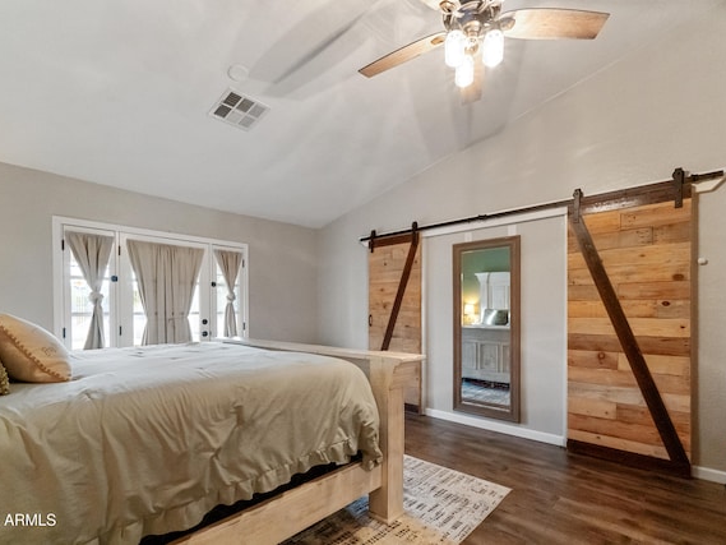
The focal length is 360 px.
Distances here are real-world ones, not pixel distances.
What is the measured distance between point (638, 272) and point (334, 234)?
3709 millimetres

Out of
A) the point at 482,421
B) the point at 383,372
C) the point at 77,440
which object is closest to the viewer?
the point at 77,440

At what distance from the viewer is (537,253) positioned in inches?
135

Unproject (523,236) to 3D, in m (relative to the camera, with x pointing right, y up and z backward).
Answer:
(1.61, 0.35, -3.52)

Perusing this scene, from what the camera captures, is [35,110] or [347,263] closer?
[35,110]

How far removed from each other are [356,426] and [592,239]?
2.61 m

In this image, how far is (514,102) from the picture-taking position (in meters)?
3.39

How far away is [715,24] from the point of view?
2.65m

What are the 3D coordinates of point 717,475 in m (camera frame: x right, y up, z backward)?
(2.58, -1.48, -2.52)

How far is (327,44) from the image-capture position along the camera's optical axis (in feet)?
8.15

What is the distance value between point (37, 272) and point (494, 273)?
169 inches

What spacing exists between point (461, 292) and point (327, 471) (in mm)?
2583

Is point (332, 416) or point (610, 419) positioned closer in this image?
point (332, 416)

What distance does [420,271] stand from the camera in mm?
4267

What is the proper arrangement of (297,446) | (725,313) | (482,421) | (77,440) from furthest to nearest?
(482,421)
(725,313)
(297,446)
(77,440)

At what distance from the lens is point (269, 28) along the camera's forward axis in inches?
90.5

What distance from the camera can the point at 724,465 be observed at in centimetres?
252

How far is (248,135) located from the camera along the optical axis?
10.8 feet

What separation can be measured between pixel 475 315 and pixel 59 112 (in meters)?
4.02

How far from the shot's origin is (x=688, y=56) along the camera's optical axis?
108 inches

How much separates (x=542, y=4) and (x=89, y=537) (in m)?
3.62

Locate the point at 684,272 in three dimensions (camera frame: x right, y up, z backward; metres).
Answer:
(2.46, 0.00, -2.66)

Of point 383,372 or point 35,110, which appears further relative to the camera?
point 35,110
